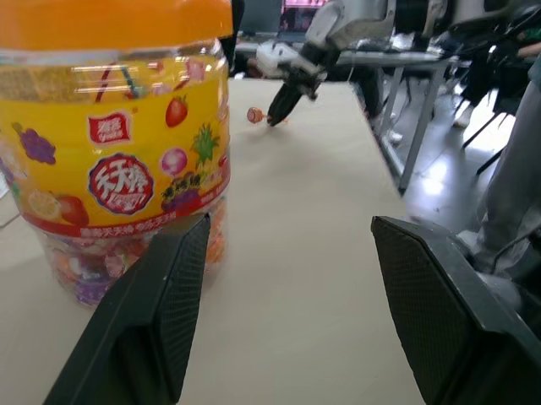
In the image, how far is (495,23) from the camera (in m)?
0.359

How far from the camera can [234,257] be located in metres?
0.300

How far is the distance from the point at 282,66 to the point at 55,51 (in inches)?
15.71

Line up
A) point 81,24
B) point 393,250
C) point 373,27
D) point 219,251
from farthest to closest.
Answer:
1. point 373,27
2. point 219,251
3. point 81,24
4. point 393,250

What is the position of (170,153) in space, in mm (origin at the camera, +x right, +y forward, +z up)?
(-50, 168, 25)

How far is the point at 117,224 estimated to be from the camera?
0.581ft

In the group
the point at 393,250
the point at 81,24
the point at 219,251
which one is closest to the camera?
the point at 393,250

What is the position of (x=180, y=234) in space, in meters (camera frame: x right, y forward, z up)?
(-0.021, 0.078, -0.007)

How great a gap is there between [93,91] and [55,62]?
17mm

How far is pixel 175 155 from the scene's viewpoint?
170 mm

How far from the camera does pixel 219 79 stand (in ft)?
0.575

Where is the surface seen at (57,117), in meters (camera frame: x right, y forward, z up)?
(-0.092, 0.144, 0.037)

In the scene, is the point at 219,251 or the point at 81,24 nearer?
the point at 81,24

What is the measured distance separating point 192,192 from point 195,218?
0.096m

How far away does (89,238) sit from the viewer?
181mm

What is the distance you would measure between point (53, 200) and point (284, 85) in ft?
1.387

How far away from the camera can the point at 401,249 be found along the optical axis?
0.084m

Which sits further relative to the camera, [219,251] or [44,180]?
[219,251]

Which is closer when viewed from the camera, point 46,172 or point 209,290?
point 46,172

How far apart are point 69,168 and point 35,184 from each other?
0.080ft

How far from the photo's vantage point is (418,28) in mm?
395

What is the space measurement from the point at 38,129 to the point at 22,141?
0.013 metres

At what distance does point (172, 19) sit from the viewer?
14.0cm
